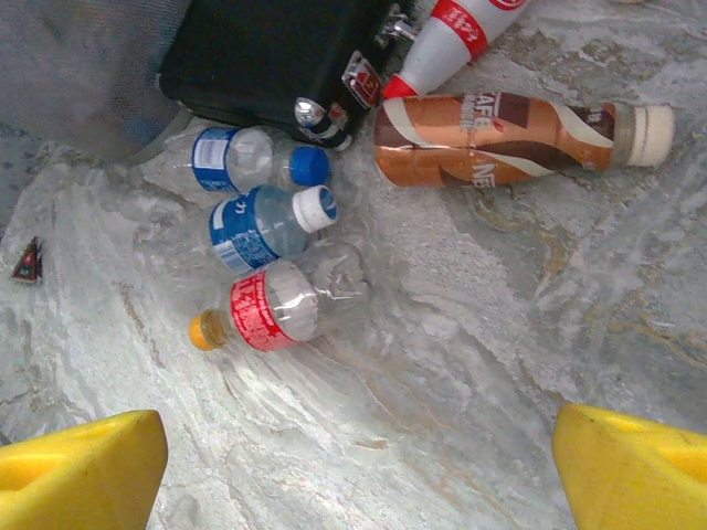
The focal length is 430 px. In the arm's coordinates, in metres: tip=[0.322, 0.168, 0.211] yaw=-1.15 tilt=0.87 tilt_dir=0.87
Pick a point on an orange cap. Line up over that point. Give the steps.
Orange cap: pixel (206, 330)
Where the gripper would land: (508, 413)
Gap right in the image ≈ -0.207 m
Gap up in the image ≈ 0.062 m
Image right, in the arm's axes = (cos(yaw), sin(yaw)) = (cos(-1.15), sin(-1.15)) = (0.408, -0.913)
Image up, in the arm's axes = (-sin(yaw), cos(yaw)) = (0.913, 0.408)
Move = gap right * image right + gap up * image up = -0.207 * (0.408, -0.913) + 0.062 * (0.913, 0.408) = (-0.028, 0.214) m
New position = tip + move = (0.322, 0.168) + (-0.028, 0.214) = (0.294, 0.382) m
Distance to move = sqrt((-0.028)^2 + 0.214^2) = 0.216 m
Already lined up (within 0.02 m)? 0.216 >= 0.02, so no
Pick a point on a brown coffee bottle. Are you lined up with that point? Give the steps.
Brown coffee bottle: pixel (497, 138)
Where the gripper would land: (508, 413)
Gap right in the image ≈ 0.022 m (as if seen from straight overhead; perspective puts the point's pixel left of the landing spot)
Gap up in the image ≈ 0.148 m
Image right, in the arm's axes = (cos(yaw), sin(yaw)) = (cos(-1.15), sin(-1.15)) = (0.408, -0.913)
Image up, in the arm's axes = (-sin(yaw), cos(yaw)) = (0.913, 0.408)
Move = gap right * image right + gap up * image up = 0.022 * (0.408, -0.913) + 0.148 * (0.913, 0.408) = (0.144, 0.040) m
New position = tip + move = (0.322, 0.168) + (0.144, 0.040) = (0.466, 0.208) m
Distance to move = sqrt(0.144^2 + 0.040^2) = 0.149 m
Lined up (within 0.02 m)? 0.149 >= 0.02, so no
